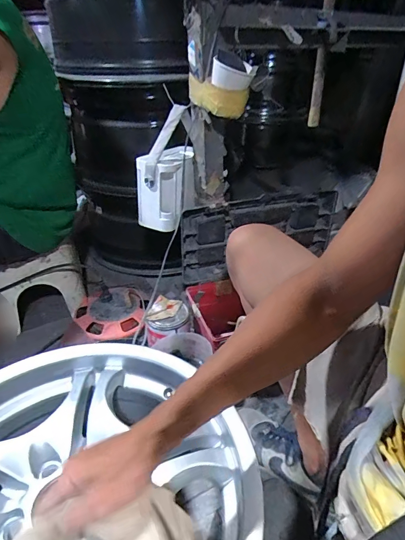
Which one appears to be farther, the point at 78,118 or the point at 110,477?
the point at 78,118

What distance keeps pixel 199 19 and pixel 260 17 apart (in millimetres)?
122

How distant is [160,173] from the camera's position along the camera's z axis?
2.477 ft

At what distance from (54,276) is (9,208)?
217 mm

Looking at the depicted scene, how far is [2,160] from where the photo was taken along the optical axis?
2.382 feet

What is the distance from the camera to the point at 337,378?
452 mm

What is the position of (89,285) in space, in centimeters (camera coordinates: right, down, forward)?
(-35.2, 4.7, 112.6)

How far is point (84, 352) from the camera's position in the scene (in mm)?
601

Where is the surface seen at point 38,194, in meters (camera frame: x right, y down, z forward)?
(-0.375, -0.172, 0.822)

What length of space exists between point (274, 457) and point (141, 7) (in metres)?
0.957

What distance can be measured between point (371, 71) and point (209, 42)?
135.5 cm

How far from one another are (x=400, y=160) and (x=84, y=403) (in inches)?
20.50

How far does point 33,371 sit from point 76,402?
98 millimetres

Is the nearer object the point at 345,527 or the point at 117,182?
the point at 345,527

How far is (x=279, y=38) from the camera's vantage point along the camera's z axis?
27.31 inches

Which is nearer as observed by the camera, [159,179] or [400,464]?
[400,464]

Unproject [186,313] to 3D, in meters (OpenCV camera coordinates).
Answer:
(-0.036, 0.100, 0.834)

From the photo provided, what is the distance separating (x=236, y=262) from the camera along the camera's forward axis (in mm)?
564

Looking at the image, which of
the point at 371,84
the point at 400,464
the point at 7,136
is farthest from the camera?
the point at 371,84

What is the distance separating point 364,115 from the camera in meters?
1.767

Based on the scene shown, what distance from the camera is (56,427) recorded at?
0.511 m

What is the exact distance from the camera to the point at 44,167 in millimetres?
854

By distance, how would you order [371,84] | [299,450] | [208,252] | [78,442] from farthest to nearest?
[371,84] → [208,252] → [299,450] → [78,442]
